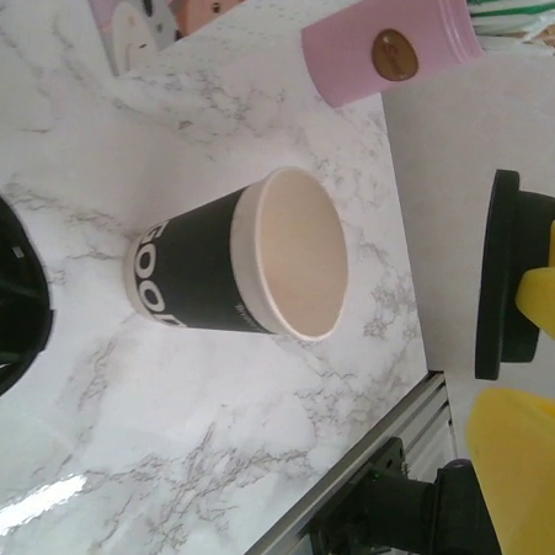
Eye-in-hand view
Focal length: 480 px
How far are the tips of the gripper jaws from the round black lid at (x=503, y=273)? ~12.6 cm
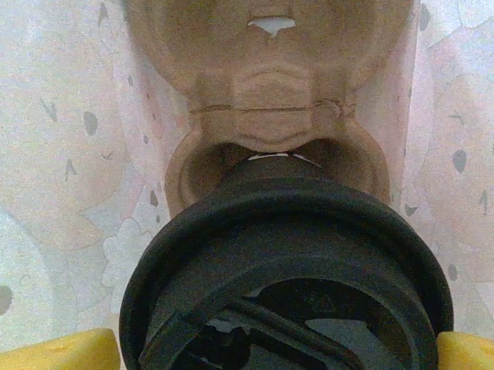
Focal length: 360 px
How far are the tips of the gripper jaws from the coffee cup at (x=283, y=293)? ~2.6 cm
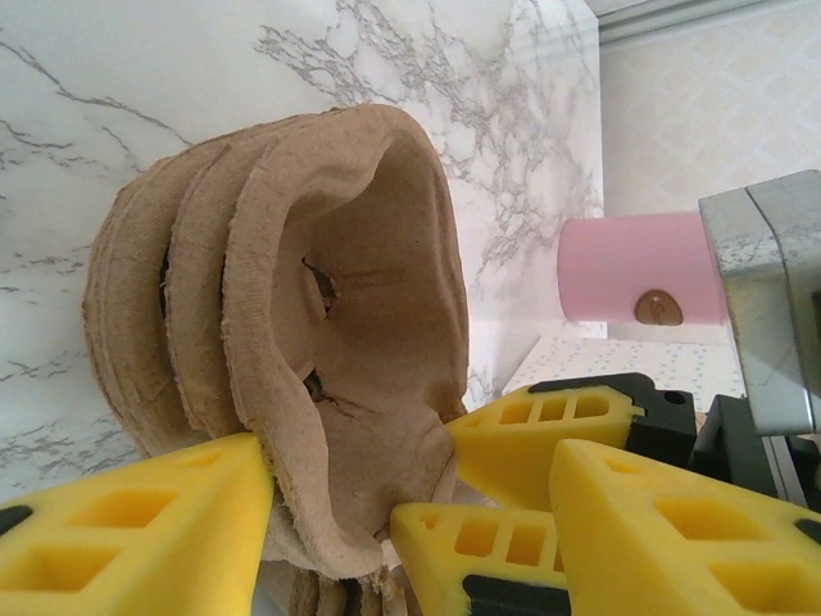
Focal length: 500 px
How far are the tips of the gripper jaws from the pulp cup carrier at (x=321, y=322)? ~8.1 cm
